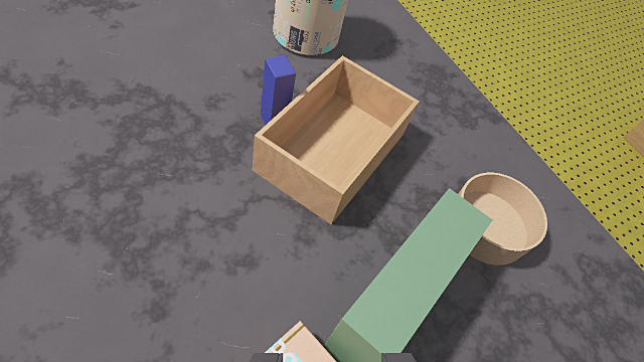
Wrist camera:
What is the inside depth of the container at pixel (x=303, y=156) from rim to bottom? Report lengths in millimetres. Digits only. 44
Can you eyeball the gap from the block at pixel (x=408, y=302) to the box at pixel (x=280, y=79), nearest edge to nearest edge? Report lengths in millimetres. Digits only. 153
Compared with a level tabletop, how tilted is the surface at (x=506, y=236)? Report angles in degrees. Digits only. 0
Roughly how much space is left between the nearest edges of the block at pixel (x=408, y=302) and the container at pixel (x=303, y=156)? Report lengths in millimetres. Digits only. 58
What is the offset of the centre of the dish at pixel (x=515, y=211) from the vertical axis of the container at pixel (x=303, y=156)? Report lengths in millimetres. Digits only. 155
